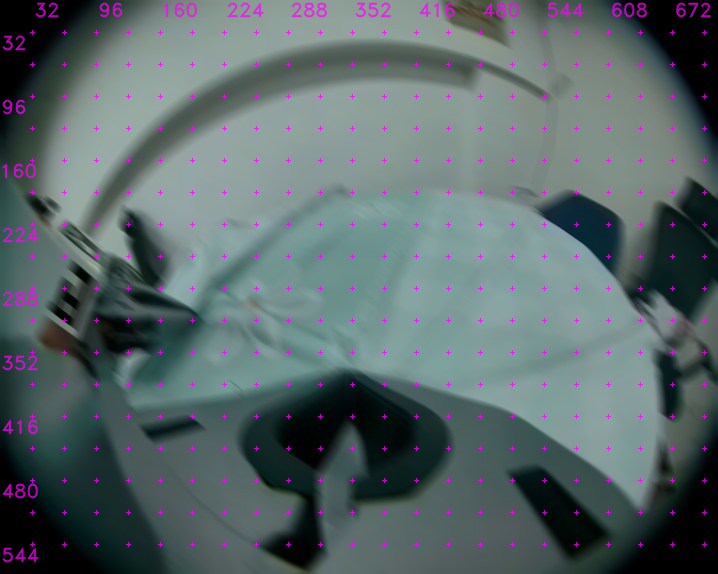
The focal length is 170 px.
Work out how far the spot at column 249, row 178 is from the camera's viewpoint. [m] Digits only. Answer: 0.759
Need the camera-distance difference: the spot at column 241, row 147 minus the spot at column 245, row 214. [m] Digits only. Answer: -0.236
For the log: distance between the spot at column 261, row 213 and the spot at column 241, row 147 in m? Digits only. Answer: 0.398
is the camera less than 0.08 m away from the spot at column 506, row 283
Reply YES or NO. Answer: NO.
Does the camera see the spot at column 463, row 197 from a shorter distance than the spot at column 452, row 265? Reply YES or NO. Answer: NO.
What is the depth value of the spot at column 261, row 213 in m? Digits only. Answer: 0.893
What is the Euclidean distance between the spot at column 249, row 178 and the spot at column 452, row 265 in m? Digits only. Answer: 1.092
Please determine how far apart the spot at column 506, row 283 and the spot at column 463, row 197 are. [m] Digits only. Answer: 0.392
